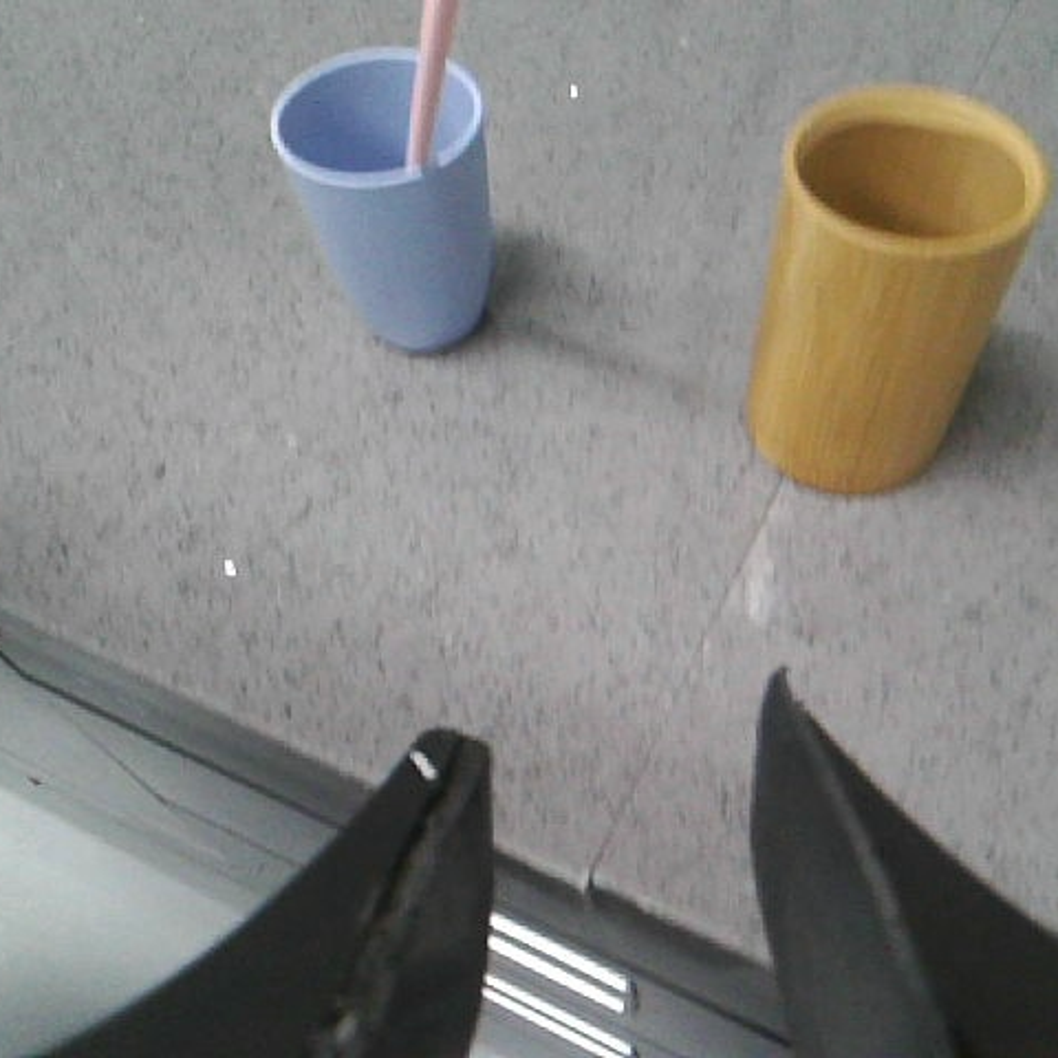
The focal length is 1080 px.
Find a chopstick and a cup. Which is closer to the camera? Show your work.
Chopstick: at (435, 78), depth ≈ 34.3 cm
Cup: at (389, 199), depth ≈ 38.8 cm
Comparison: 34.3 < 38.8
Closer to the camera: chopstick
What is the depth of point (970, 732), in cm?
37.3
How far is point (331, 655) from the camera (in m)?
0.396
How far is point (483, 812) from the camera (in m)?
0.111
